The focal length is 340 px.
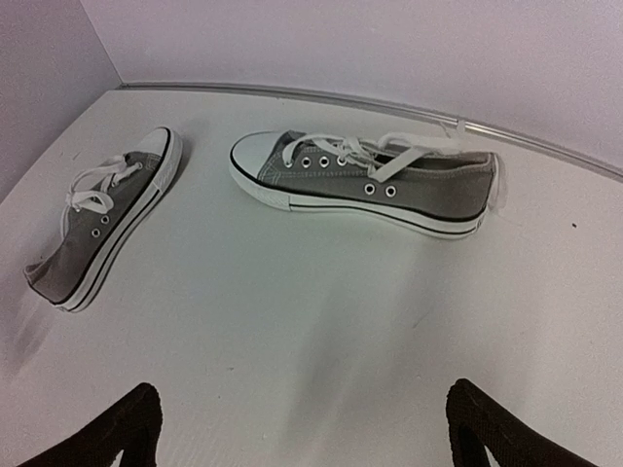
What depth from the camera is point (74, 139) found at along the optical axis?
527 millimetres

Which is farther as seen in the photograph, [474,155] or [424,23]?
[424,23]

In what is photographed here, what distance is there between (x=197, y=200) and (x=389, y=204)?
207 millimetres

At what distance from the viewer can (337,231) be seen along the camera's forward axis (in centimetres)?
29.9

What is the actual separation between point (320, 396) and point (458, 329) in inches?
4.47

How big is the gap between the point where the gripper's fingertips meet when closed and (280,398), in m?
0.147

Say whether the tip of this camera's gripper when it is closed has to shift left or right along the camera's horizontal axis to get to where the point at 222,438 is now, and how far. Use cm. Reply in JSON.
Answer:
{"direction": "left", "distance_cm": 6.3}

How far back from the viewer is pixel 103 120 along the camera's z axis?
0.540 m

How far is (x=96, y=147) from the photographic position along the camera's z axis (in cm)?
48.1

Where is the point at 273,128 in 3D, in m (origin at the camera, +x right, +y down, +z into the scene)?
(-0.039, -0.131, 0.404)

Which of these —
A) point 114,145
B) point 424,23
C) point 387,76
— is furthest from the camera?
point 114,145

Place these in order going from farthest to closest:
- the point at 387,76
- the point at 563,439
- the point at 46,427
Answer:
the point at 387,76
the point at 46,427
the point at 563,439

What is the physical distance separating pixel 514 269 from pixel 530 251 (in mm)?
26

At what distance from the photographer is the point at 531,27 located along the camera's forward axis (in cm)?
25.1

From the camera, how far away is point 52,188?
0.447 m

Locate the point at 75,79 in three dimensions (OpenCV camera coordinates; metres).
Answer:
(-0.513, -0.347, 0.575)

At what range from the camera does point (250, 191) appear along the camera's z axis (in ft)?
1.052

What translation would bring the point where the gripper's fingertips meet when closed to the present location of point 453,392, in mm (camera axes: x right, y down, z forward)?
(45, -1, -3)

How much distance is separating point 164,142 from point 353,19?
0.274 metres

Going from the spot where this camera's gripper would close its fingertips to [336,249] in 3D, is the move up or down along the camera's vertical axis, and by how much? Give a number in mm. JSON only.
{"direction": "up", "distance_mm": 38}

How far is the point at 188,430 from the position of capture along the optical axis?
216 millimetres

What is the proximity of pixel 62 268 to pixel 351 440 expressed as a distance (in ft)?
0.971

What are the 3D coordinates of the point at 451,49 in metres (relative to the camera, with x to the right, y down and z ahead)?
(0.170, -0.215, 0.323)

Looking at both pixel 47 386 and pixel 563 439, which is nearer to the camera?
pixel 563 439

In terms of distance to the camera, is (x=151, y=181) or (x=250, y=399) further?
(x=151, y=181)

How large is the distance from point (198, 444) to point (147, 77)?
69.6 centimetres

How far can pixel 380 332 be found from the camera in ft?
0.785
